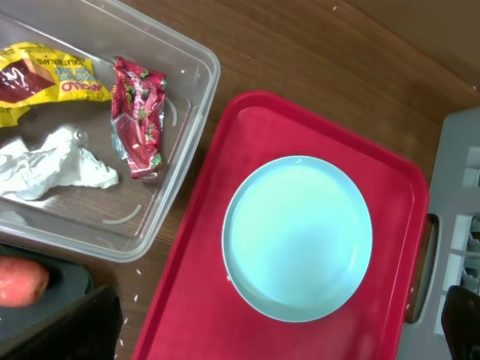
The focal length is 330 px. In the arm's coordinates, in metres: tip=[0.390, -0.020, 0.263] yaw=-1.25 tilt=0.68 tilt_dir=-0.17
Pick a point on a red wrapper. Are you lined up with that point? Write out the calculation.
Red wrapper: pixel (138, 88)
Going straight down, the gripper lands at: (187, 249)
Error right in the picture ≈ -0.057 m
Error up in the picture ≈ 0.158 m
Picture right, in the arm's axes = (cos(yaw), sin(yaw)) = (cos(-1.25), sin(-1.25)) = (0.315, -0.949)
Picture up, in the arm's axes = (-sin(yaw), cos(yaw)) = (0.949, 0.315)
Move = error right × picture right + error up × picture up = -0.057 × (0.315, -0.949) + 0.158 × (0.949, 0.315) = (0.132, 0.104) m
Target = tip + move = (0.390, -0.020) + (0.132, 0.104) = (0.522, 0.084) m
Distance to move = √(0.132² + 0.104²) = 0.168 m
Lined up (within 0.02 m)? 0.168 ≥ 0.02, so no
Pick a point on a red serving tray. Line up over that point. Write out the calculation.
Red serving tray: pixel (205, 332)
Going straight down, the gripper lands at: (187, 249)
Error right in the picture ≈ 0.022 m
Error up in the picture ≈ -0.086 m
Picture right, in the arm's axes = (cos(yaw), sin(yaw)) = (cos(-1.25), sin(-1.25)) = (0.315, -0.949)
Picture up, in the arm's axes = (-sin(yaw), cos(yaw)) = (0.949, 0.315)
Move = error right × picture right + error up × picture up = 0.022 × (0.315, -0.949) + (-0.086) × (0.949, 0.315) = (-0.075, -0.048) m
Target = tip + move = (0.390, -0.020) + (-0.075, -0.048) = (0.315, -0.068) m
Distance to move = √((-0.075)² + (-0.048)²) = 0.089 m
Lined up already (within 0.02 m)? 0.089 ≥ 0.02, so no
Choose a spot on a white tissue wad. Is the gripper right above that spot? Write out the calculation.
White tissue wad: pixel (62, 164)
Going straight down, the gripper lands at: (187, 249)
Error right in the picture ≈ -0.116 m
Error up in the picture ≈ 0.078 m
Picture right, in the arm's axes = (cos(yaw), sin(yaw)) = (cos(-1.25), sin(-1.25)) = (0.315, -0.949)
Picture up, in the arm's axes = (-sin(yaw), cos(yaw)) = (0.949, 0.315)
Move = error right × picture right + error up × picture up = -0.116 × (0.315, -0.949) + 0.078 × (0.949, 0.315) = (0.037, 0.135) m
Target = tip + move = (0.390, -0.020) + (0.037, 0.135) = (0.427, 0.115) m
Distance to move = √(0.037² + 0.135²) = 0.140 m
Lined up (within 0.02 m)? 0.140 ≥ 0.02, so no
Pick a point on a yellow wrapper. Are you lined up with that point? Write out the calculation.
Yellow wrapper: pixel (21, 76)
Going straight down, the gripper lands at: (187, 249)
Error right in the picture ≈ -0.144 m
Error up in the picture ≈ 0.142 m
Picture right, in the arm's axes = (cos(yaw), sin(yaw)) = (cos(-1.25), sin(-1.25)) = (0.315, -0.949)
Picture up, in the arm's axes = (-sin(yaw), cos(yaw)) = (0.949, 0.315)
Move = error right × picture right + error up × picture up = -0.144 × (0.315, -0.949) + 0.142 × (0.949, 0.315) = (0.089, 0.181) m
Target = tip + move = (0.390, -0.020) + (0.089, 0.181) = (0.479, 0.161) m
Distance to move = √(0.089² + 0.181²) = 0.202 m
Lined up (within 0.02 m)? 0.202 ≥ 0.02, so no
